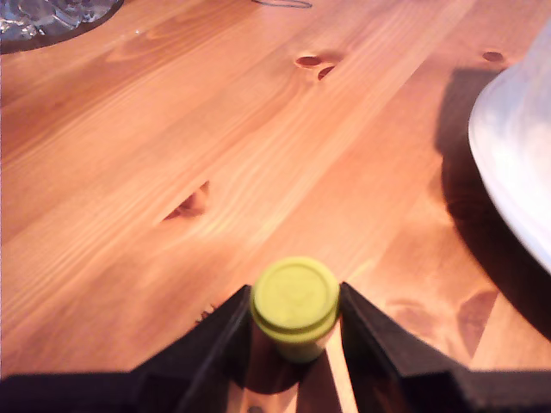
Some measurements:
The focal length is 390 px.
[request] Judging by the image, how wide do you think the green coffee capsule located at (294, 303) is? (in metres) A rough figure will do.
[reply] around 0.03 m
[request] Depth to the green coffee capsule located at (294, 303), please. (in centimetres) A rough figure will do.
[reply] around 12 cm
